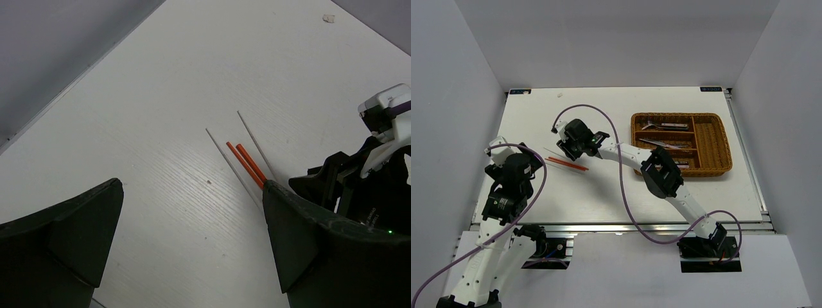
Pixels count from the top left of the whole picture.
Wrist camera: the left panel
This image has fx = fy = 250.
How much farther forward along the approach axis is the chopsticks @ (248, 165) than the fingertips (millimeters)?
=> 158 mm
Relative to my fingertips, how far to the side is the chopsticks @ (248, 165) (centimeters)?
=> right: 7.8 cm
